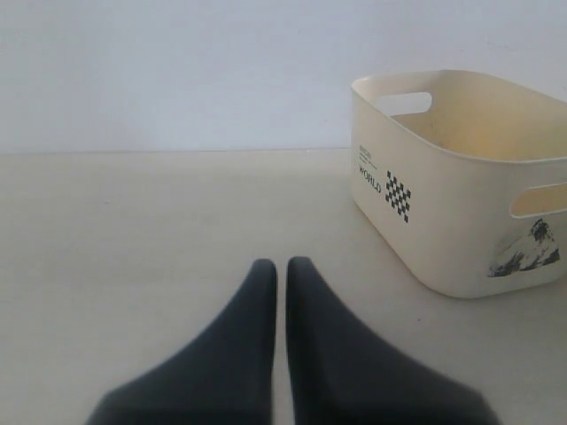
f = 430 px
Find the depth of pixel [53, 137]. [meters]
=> 0.679m.
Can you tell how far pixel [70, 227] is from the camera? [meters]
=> 0.512m.
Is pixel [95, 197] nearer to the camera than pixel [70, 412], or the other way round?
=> Pixel [70, 412].
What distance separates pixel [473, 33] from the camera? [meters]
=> 0.622m.
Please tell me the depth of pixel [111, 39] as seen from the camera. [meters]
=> 0.605m.
